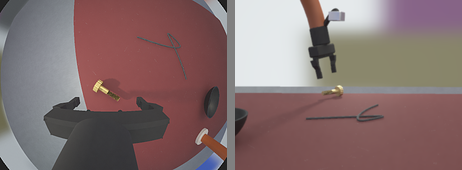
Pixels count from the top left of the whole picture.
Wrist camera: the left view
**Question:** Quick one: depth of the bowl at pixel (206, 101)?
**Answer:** Roughly 16.0 centimeters

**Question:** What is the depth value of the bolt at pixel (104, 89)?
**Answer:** Roughly 17.9 centimeters

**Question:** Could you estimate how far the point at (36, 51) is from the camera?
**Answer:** Roughly 84.5 centimeters

